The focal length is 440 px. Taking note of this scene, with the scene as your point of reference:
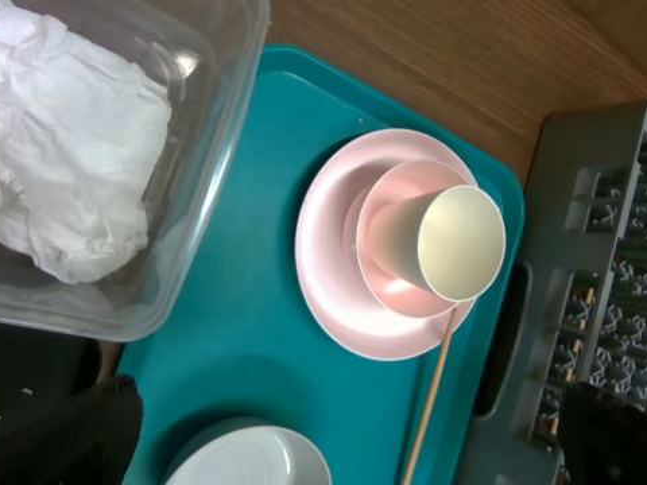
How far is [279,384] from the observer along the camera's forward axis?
1.105ft

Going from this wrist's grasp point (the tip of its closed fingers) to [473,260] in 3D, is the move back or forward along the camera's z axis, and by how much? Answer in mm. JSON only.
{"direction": "forward", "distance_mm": 195}

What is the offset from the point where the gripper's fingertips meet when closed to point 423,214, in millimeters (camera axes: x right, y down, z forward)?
(58, -51, 176)

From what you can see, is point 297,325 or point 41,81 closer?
point 41,81

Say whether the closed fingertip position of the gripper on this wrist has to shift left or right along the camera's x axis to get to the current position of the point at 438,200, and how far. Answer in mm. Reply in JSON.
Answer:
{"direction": "right", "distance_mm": 68}

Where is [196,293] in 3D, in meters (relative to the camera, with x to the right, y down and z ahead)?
(-0.087, 0.035, 0.308)

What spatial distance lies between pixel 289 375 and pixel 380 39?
0.281 meters

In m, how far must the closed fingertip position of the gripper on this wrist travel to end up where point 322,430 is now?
0.285

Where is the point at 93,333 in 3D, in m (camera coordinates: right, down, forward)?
(-0.097, 0.039, 0.192)

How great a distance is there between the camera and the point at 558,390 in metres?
0.351

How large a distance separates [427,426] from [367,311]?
13.4 cm

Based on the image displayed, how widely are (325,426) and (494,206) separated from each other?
0.712 feet

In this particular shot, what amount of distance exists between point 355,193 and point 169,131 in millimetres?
140

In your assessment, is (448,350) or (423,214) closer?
(423,214)

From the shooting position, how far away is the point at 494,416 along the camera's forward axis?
0.390m

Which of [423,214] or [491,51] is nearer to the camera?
[423,214]

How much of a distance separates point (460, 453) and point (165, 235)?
1.084 ft

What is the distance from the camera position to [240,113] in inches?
8.32

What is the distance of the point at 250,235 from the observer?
322 mm

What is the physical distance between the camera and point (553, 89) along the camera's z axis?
17.60 inches

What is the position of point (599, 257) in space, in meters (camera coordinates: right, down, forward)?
(0.234, 0.013, 0.355)

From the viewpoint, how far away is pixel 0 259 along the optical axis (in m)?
0.260

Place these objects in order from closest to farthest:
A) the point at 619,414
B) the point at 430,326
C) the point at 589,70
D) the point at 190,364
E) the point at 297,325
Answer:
the point at 619,414 < the point at 190,364 < the point at 297,325 < the point at 430,326 < the point at 589,70

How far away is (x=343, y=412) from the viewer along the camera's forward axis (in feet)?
1.183

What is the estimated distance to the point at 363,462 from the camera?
37.1cm

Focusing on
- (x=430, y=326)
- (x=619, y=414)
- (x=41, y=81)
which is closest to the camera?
(x=619, y=414)

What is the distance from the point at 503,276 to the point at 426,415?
0.490 feet
